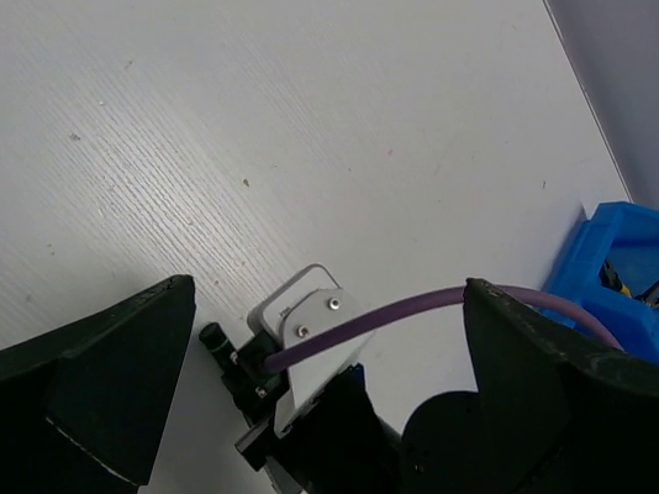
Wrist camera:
Prompt: how much deeper in the frame is the spot at column 367, row 6 than the spot at column 107, row 393
Measure in millimeters. Leave out the unit.
Response: 347

Prompt: Is it more than 800 mm from the camera to the bin at column 600, row 256? True or false?
Response: false

Prompt: The bin at column 600, row 256 to the spot at column 411, row 443, how far, in millimeters? Leave out the unit.
Response: 498

Prompt: Estimate the camera's range to the spot at column 201, row 215. Measure in millimeters. Leave out the unit.
Response: 359

Prompt: What depth would a depth sensor at the camera report for the spot at column 335, row 53, in millimeters? Leave out the unit.
Response: 426

